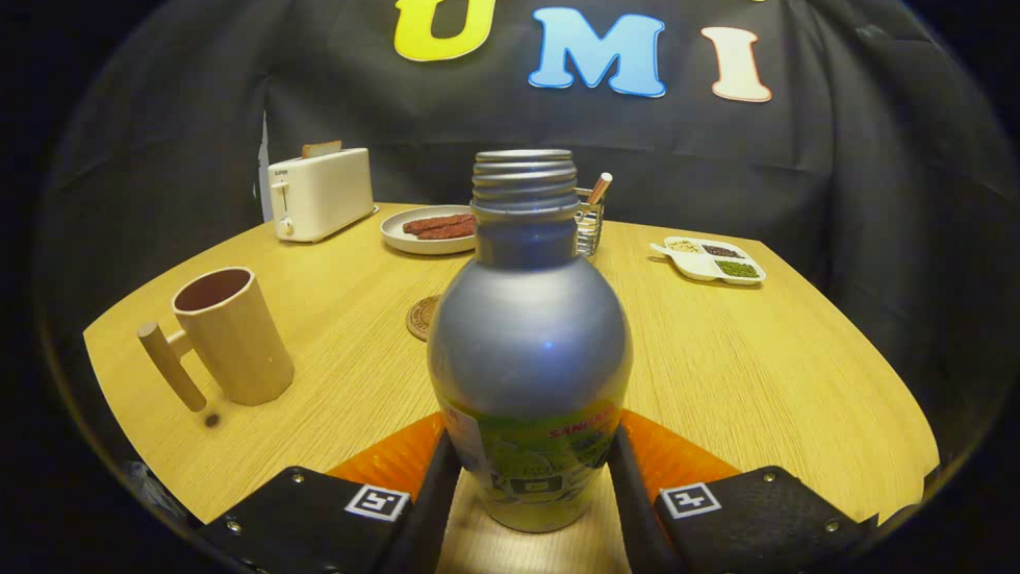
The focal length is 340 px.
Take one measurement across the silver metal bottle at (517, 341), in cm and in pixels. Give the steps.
Physical size ≈ 5.4 cm
Edges: (428, 341), (628, 341)
Size in pixels = 628 − 428 = 200 px
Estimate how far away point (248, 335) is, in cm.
16.2
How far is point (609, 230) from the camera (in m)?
0.57
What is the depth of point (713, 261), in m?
0.44
